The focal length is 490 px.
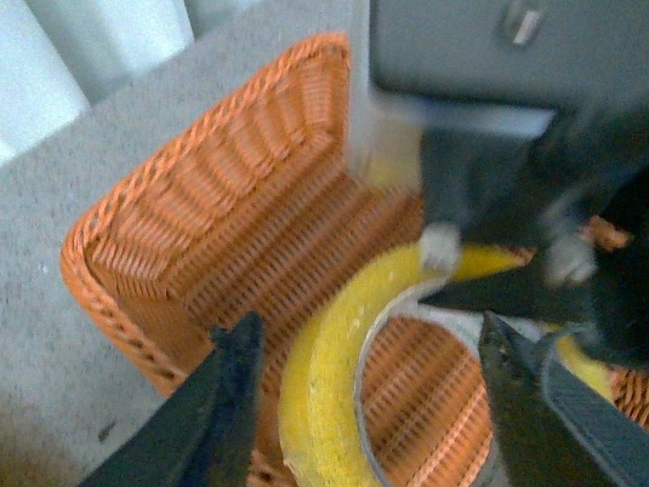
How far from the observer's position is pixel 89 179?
351 millimetres

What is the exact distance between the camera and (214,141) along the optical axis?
0.289 meters

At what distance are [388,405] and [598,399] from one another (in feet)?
0.711

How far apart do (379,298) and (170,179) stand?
0.167m

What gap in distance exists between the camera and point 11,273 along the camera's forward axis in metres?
0.316

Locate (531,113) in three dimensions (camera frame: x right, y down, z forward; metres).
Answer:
(0.042, -0.027, 0.098)

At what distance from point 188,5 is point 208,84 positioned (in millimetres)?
83

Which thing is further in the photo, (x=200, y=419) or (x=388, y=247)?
(x=388, y=247)

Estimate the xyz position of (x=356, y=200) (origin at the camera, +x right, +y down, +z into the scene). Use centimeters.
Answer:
(2.1, -2.9, 32.9)

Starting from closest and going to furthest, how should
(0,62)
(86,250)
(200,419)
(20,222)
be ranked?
1. (200,419)
2. (86,250)
3. (0,62)
4. (20,222)

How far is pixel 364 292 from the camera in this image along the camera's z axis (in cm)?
16.2

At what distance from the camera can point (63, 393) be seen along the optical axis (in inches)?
11.24

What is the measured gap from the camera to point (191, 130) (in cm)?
28.0

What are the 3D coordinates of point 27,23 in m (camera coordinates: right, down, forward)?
(-0.193, -0.143, 0.308)

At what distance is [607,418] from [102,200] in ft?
0.824

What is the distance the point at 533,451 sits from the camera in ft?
0.260

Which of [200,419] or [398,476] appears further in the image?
[398,476]

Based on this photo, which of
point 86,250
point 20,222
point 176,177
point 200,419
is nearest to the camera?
point 200,419

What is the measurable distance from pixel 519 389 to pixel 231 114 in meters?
0.247

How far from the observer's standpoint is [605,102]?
96 millimetres

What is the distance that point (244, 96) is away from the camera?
0.967ft

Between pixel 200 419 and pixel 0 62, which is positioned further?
pixel 0 62

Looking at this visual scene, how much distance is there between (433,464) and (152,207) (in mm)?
212
